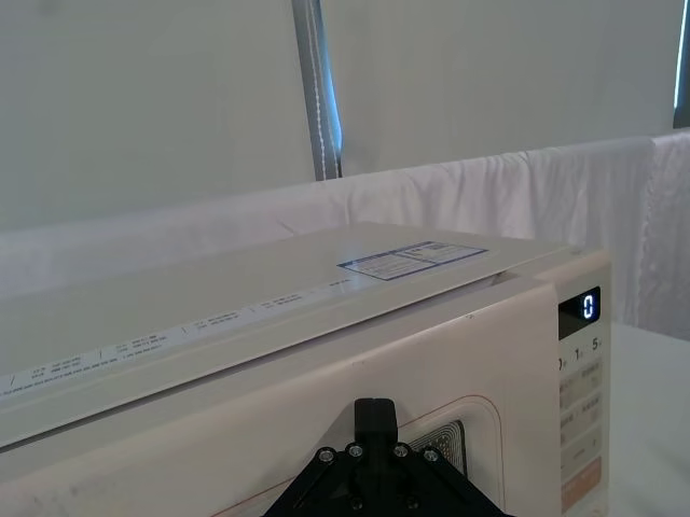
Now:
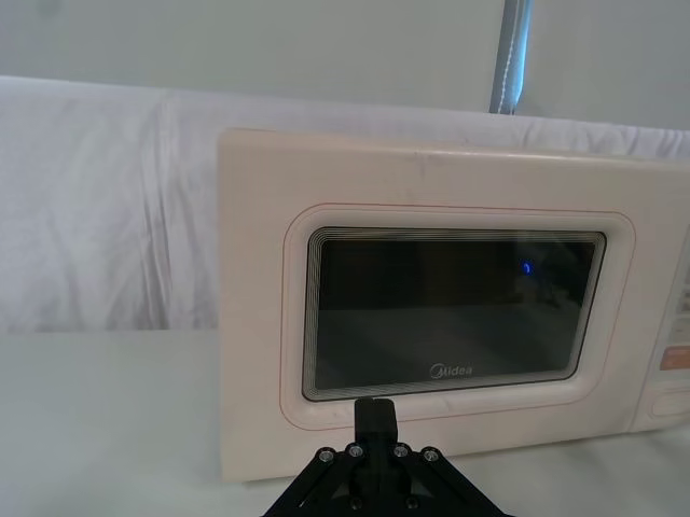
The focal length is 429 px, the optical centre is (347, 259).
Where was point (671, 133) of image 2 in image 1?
[491, 159]
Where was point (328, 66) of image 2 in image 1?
[104, 157]
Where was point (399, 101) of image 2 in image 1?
[208, 178]
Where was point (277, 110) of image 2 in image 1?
[8, 255]
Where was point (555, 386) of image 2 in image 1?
out of view
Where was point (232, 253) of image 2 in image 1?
out of view
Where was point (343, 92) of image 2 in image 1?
[134, 183]
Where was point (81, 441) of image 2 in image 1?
out of view
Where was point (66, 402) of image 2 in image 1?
out of view
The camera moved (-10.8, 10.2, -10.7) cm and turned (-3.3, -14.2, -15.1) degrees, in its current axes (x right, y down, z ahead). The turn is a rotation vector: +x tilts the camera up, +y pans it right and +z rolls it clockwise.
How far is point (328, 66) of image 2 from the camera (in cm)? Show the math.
In image 1: (104, 157)
Lens distortion: small
Without the rotation = (104, 157) rotated by (3.3, 14.2, 15.1) degrees = (259, 99)
Disparity in x = 259 - 328 = -69 px
Pixels from centre = 259 - 347 = -88 px
Depth = (focal length × move right - pixels from centre × move ahead) / disparity = (429 × (-10.8) - (-88) × (-10.7)) / (-69) = (-4633.2 - 941.6) / (-69) = -5574.8 / (-69) = 80.8 cm
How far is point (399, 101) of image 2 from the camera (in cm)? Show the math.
In image 1: (208, 178)
Lens distortion: small
Without the rotation = (208, 178) rotated by (3.3, 14.2, 15.1) degrees = (345, 137)
Disparity in x = 345 - 399 = -54 px
Pixels from centre = 345 - 347 = -2 px
Depth = (focal length × move right - pixels from centre × move ahead) / disparity = (429 × (-10.8) - (-2) × (-10.7)) / (-54) = (-4633.2 - 21.4) / (-54) = -4654.6 / (-54) = 86.2 cm
